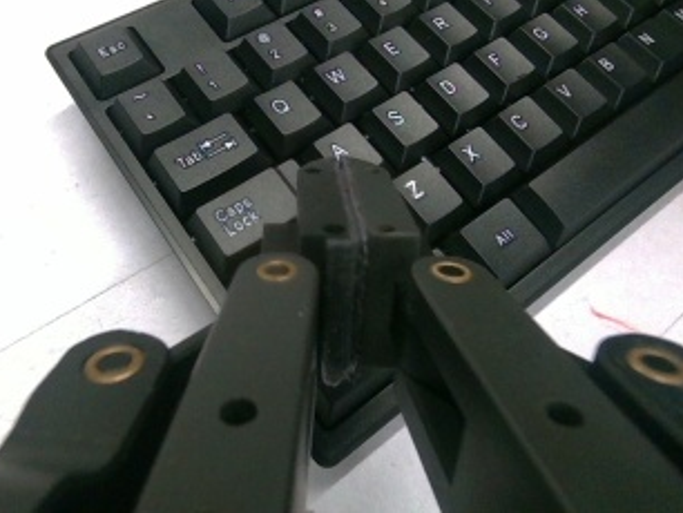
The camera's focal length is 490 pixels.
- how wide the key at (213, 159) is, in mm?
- 16 millimeters
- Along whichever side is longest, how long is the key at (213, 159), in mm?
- 24 millimeters
